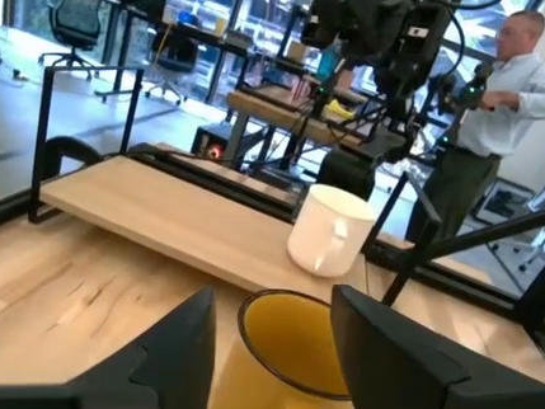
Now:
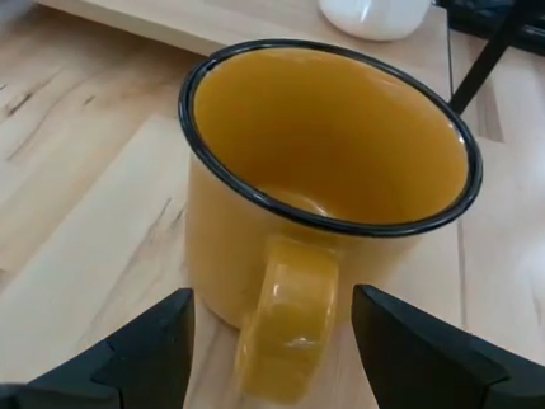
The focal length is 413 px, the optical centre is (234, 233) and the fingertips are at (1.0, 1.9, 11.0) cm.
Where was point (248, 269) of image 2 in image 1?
out of view
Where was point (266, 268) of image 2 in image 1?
out of view
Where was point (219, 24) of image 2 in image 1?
[222, 256]
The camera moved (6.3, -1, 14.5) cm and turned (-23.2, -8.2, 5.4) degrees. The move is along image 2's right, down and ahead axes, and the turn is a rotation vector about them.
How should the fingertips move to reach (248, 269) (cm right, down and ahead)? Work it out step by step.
In image 1: out of view, so can't triangulate
Depth by eye ≈ 14.8 cm
Right of the camera = (x − centre x) × depth / focal length = (248 − 234) × 14.8 / 413 = 0.5 cm
Down from the camera = (y − centre y) × depth / focal length = (269 − 233) × 14.8 / 413 = 1.3 cm
Offset = (right, down, depth) − fingertips = (0.5, 1.3, 14.8) − (1.0, 1.9, 11.0) = (-0.5, -0.6, 3.8) cm
Would closing now pinch that exact spot? no
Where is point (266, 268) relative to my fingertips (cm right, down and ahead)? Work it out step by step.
In image 1: out of view, so can't triangulate
Depth by eye ≈ 13.1 cm
Right of the camera = (x − centre x) × depth / focal length = (266 − 234) × 13.1 / 413 = 1.0 cm
Down from the camera = (y − centre y) × depth / focal length = (268 − 233) × 13.1 / 413 = 1.1 cm
Offset = (right, down, depth) − fingertips = (1.0, 1.1, 13.1) − (1.0, 1.9, 11.0) = (0.0, -0.8, 2.1) cm
Would closing now pinch that exact spot? no
